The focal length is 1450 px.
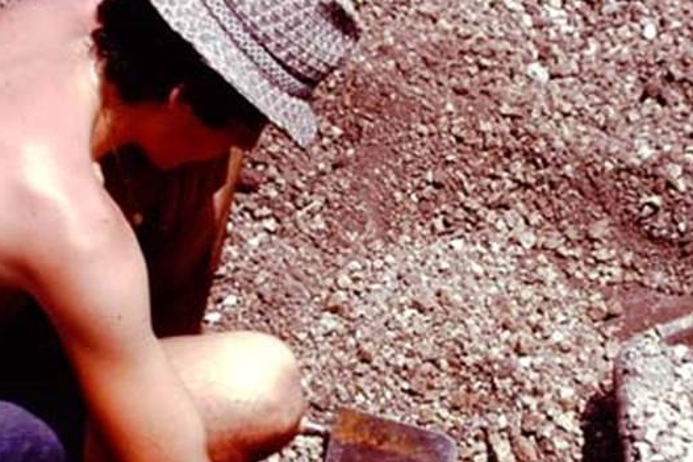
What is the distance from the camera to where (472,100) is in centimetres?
327

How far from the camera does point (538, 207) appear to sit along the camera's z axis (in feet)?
10.5

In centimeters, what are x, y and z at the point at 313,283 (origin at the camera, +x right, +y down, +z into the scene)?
(-7, 11, 313)

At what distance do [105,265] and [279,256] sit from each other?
1.25 metres

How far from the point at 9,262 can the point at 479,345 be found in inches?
48.0

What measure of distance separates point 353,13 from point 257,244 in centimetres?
119

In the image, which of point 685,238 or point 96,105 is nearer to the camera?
point 96,105

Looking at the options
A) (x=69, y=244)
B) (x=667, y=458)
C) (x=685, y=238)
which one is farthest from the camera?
(x=685, y=238)

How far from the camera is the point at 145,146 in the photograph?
2.16 m

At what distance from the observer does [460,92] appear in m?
3.28

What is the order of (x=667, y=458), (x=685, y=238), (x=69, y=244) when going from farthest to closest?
(x=685, y=238)
(x=667, y=458)
(x=69, y=244)

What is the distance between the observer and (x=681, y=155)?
10.4ft

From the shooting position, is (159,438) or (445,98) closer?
(159,438)

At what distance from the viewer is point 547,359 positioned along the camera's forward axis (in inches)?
115

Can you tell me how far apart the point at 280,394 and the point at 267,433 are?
73mm

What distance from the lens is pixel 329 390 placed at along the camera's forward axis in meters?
2.97

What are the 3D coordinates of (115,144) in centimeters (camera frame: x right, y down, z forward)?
(-34, -13, 216)

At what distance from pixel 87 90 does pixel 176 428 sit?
494 mm

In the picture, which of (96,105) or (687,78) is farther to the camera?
(687,78)

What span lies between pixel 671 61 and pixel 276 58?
63.6 inches

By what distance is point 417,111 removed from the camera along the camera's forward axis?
128 inches

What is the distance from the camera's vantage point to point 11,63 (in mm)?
2155

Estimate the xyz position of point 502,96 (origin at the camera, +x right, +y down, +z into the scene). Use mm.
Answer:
(353, -302, 3276)
